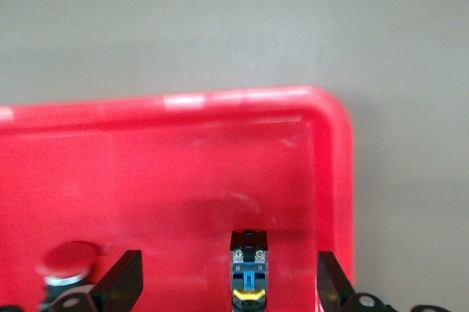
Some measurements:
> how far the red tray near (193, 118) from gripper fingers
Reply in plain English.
approx 11.4 cm
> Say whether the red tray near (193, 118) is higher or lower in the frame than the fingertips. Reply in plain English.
In the frame, the red tray near (193, 118) appears higher than the fingertips.
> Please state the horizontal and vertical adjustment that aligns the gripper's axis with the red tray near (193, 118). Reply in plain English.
The sideways and vertical offset from the gripper's axis to the red tray near (193, 118) is 3.4 cm left and 7.6 cm up.
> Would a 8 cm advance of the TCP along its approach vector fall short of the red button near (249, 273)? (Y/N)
N.
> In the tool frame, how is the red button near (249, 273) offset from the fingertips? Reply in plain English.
It's 1.0 cm right, 4.0 cm down and 5.7 cm forward in the gripper's frame.
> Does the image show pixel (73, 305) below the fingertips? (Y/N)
Y.
